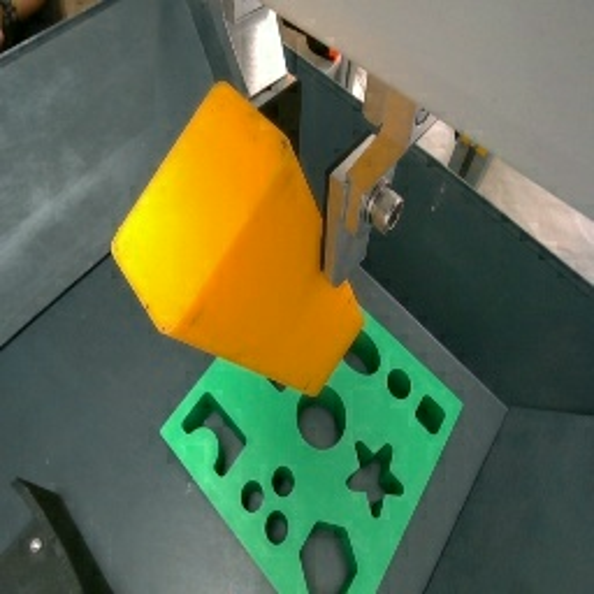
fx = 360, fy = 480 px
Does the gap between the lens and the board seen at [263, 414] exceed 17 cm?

yes

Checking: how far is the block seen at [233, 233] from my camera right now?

~11.5 cm

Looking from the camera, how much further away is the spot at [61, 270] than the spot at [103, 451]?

~6.7 cm

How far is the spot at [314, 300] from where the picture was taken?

~18.1 cm

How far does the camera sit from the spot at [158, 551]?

~37.2 cm

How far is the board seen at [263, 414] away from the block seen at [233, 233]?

~28.7 cm

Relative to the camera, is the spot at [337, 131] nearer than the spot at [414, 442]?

no

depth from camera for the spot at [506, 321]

~40.4 cm

